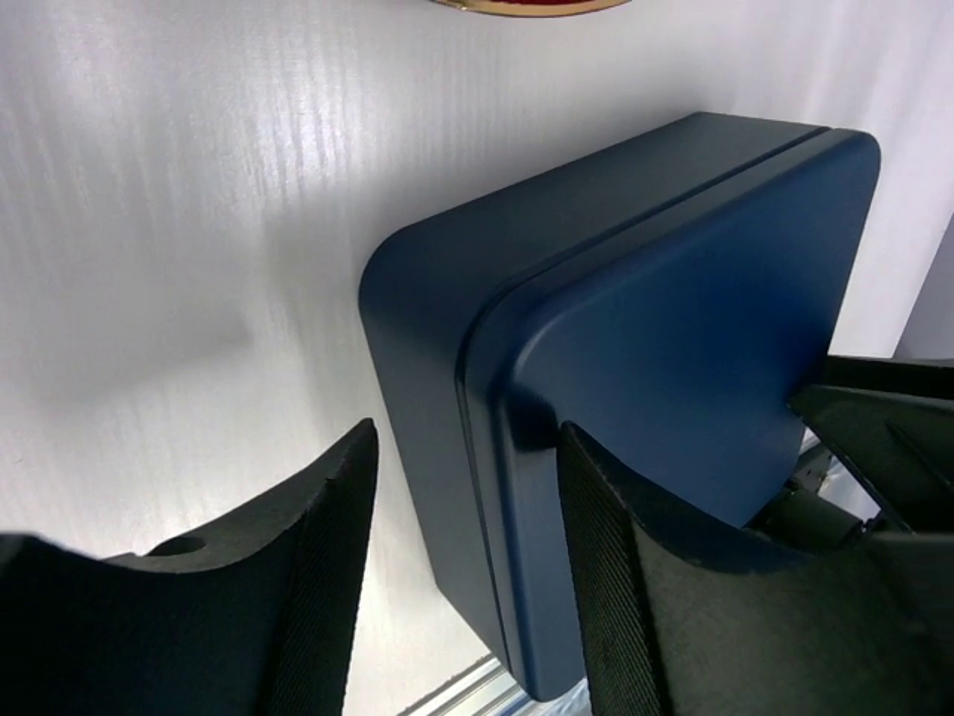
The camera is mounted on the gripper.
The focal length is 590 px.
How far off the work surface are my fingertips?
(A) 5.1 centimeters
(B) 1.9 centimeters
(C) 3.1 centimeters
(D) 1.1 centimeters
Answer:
(A)
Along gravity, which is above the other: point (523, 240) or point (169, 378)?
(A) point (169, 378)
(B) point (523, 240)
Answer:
(B)
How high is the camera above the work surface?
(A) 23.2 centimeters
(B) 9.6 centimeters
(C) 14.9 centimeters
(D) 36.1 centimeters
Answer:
(C)
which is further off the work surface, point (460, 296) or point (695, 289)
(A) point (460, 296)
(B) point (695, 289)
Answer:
(B)
